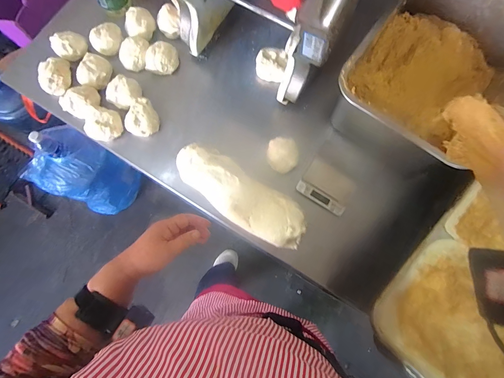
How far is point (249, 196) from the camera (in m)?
0.522
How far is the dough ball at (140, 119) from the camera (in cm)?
59.3
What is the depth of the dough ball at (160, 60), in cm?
62.1
